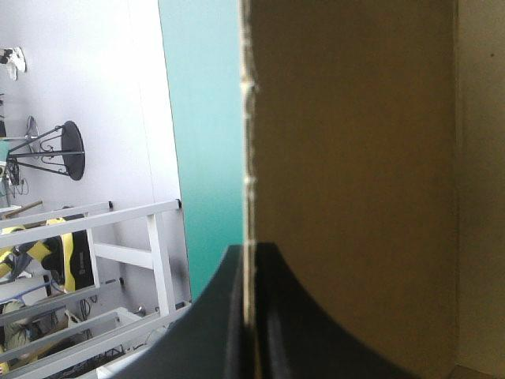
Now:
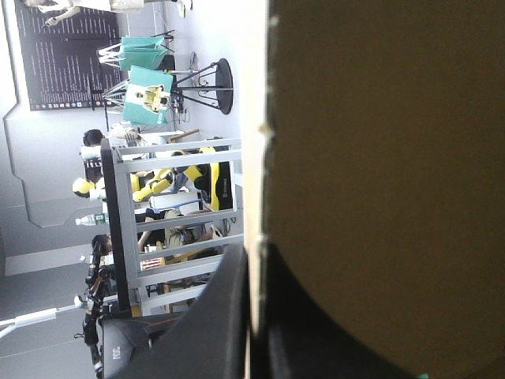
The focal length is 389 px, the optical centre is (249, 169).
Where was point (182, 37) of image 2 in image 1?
[15, 101]
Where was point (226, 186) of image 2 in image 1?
[83, 261]
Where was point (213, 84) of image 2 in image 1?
[59, 148]
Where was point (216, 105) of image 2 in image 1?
[64, 171]
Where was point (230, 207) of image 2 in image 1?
[91, 283]
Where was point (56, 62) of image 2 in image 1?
out of view
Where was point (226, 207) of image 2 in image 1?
[86, 284]
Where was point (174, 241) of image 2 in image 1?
[18, 340]
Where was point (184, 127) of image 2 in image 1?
[21, 201]
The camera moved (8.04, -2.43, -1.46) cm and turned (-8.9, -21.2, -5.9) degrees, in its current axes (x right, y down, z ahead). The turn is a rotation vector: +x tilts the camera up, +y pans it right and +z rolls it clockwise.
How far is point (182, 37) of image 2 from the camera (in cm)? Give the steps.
Match in image 1: (15, 101)
Lens distortion: small
Corrected for the turn = (15, 101) rotated by (8.9, 21.2, 5.9) degrees = (186, 35)
Disparity in x = 186 - 182 = 4 px, too small to triangulate
Depth ≈ 510.3 cm
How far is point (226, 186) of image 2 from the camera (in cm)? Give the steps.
Match in image 1: (83, 261)
Lens distortion: small
Corrected for the turn = (83, 261) rotated by (8.9, 21.2, 5.9) degrees = (233, 185)
Disparity in x = 233 - 226 = 7 px, too small to triangulate
Depth ≈ 370.8 cm
